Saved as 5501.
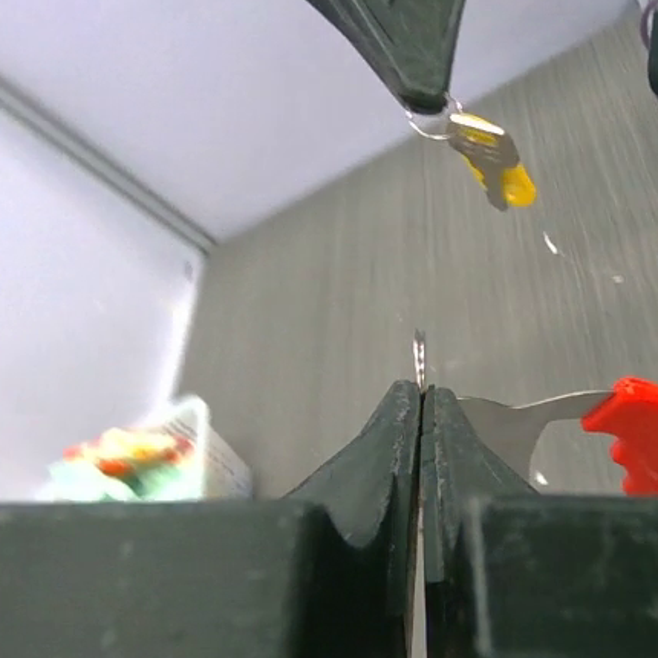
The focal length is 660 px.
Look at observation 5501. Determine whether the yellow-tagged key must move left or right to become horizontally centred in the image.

left

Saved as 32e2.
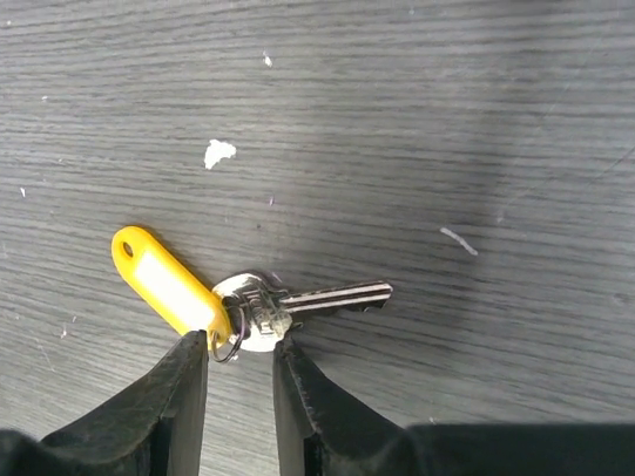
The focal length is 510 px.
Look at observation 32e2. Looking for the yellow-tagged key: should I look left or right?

left

